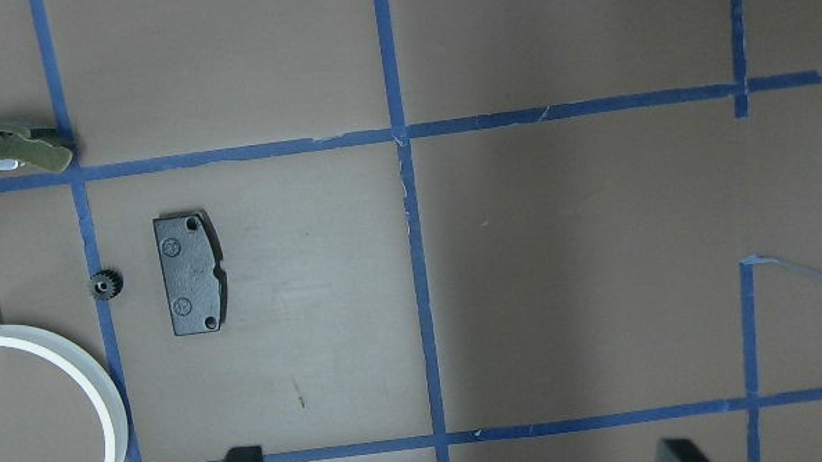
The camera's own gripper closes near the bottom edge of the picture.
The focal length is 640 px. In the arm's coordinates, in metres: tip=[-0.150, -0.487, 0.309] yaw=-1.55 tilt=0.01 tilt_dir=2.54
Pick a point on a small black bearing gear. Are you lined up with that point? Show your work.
Small black bearing gear: at (104, 285)
Spot straight below the gripper: (428, 251)
Offset right in the image ≈ -0.239 m
Offset up in the image ≈ -0.019 m
Image right, in the arm's axes = (cos(yaw), sin(yaw)) = (cos(-1.55), sin(-1.55)) = (0.021, -1.000)
Image up, in the arm's axes = (-sin(yaw), cos(yaw)) = (1.000, 0.021)
Move = offset right × image right + offset up × image up = -0.239 × (0.021, -1.000) + (-0.019) × (1.000, 0.021) = (-0.024, 0.239) m
Target = tip + move = (-0.150, -0.487) + (-0.024, 0.239) = (-0.174, -0.248) m
Length of the move = √((-0.024)² + 0.239²) = 0.240 m
Lined up (within 0.02 m)? 0.240 ≥ 0.02, so no
